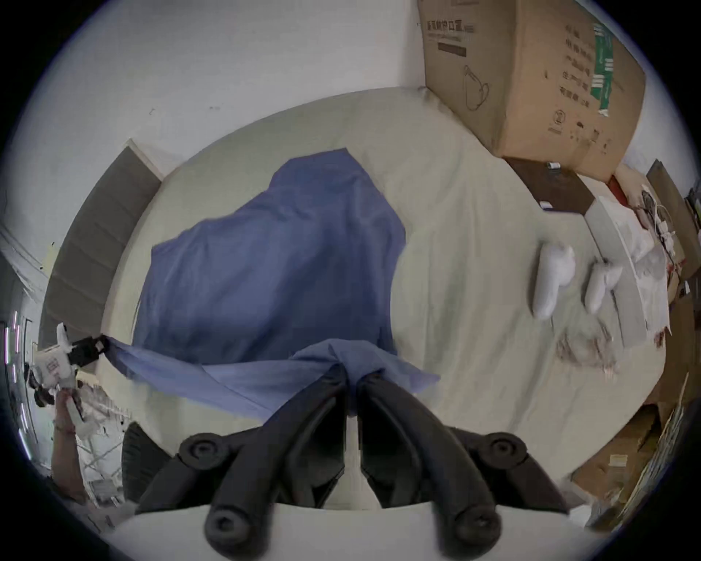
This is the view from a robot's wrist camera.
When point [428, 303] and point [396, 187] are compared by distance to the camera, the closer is point [428, 303].
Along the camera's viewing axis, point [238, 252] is 33.4 centimetres out.
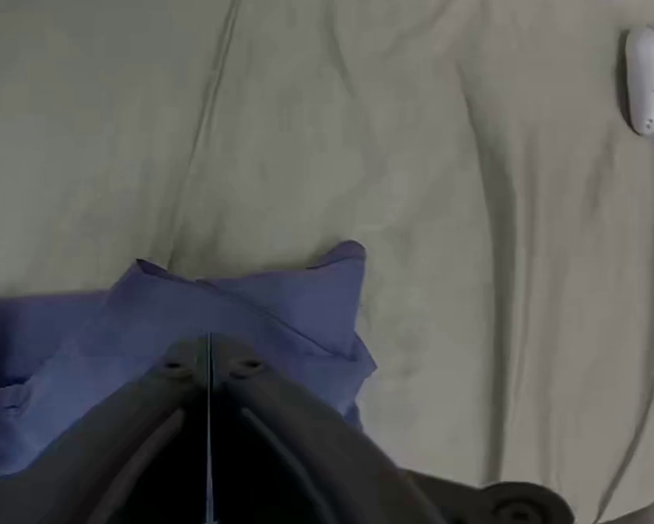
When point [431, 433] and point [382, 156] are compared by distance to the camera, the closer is point [431, 433].
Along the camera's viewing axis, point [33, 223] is 32.6 centimetres out.
